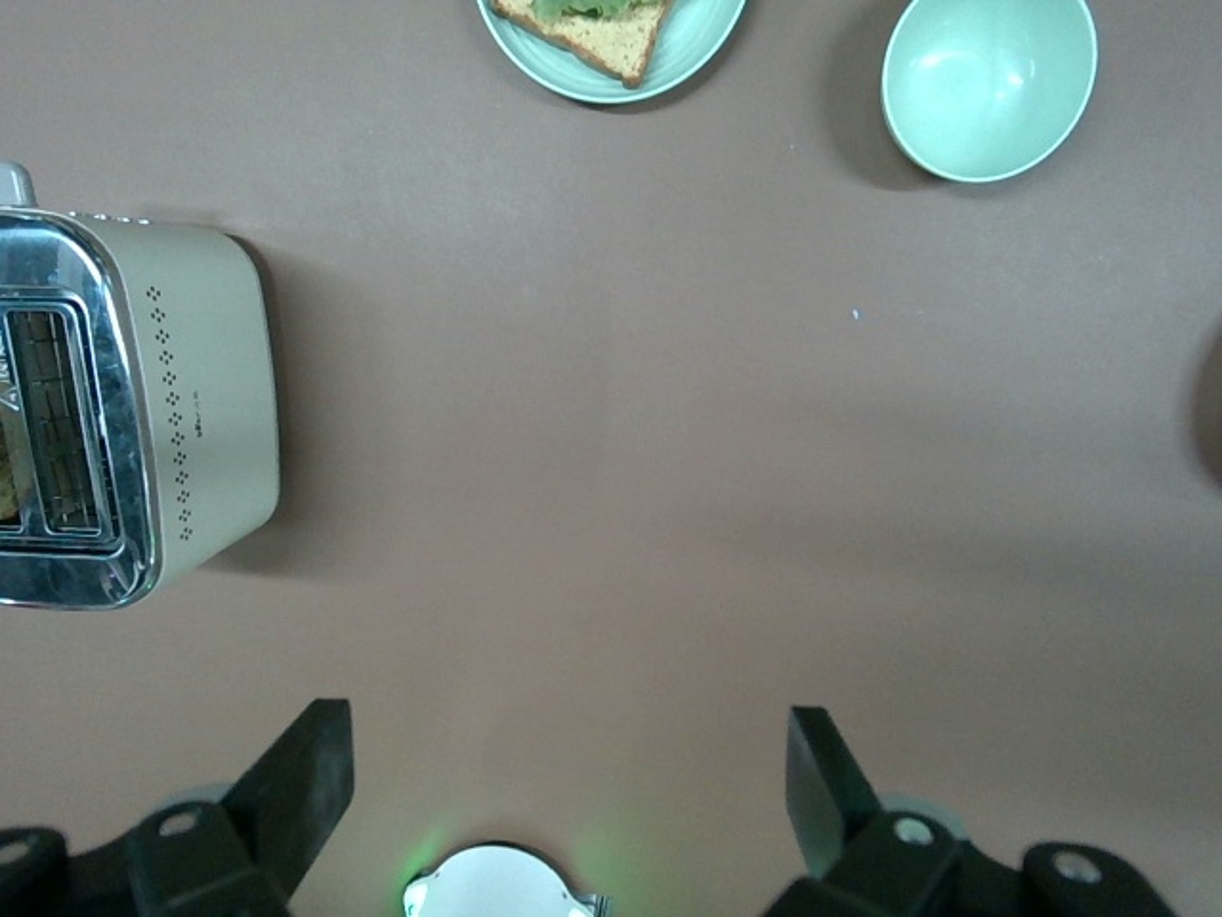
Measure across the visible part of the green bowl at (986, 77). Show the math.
Physical span: about 13.1 cm
Opposite edges: (883, 90), (1091, 90)
Span in pixels = 1091 - 883 = 208 px
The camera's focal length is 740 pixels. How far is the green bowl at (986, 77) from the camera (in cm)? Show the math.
Distance = focal length * physical span / span in pixels = 740 * 13.1 / 208 = 46.6 cm
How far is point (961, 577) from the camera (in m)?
0.617
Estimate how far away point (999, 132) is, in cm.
51.4
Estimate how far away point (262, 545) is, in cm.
65.3
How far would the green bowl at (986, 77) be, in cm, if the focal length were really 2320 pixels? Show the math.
Distance = focal length * physical span / span in pixels = 2320 * 13.1 / 208 = 146.1 cm
